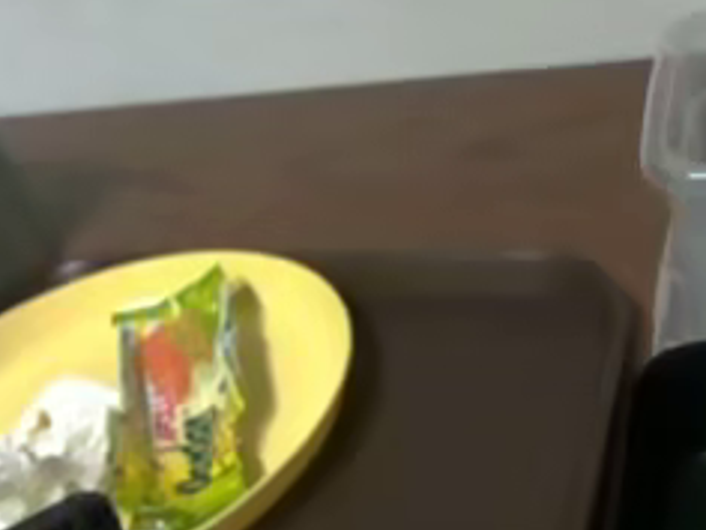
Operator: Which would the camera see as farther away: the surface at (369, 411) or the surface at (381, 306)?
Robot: The surface at (381, 306).
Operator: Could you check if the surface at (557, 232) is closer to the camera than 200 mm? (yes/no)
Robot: No.
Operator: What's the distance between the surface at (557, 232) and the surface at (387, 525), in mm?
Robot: 176 mm.
